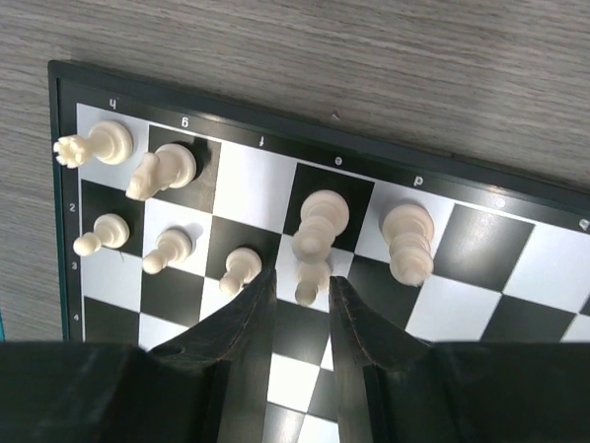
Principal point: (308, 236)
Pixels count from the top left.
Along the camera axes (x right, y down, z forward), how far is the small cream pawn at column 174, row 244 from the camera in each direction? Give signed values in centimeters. (-5.9, 0.3, 16.9)
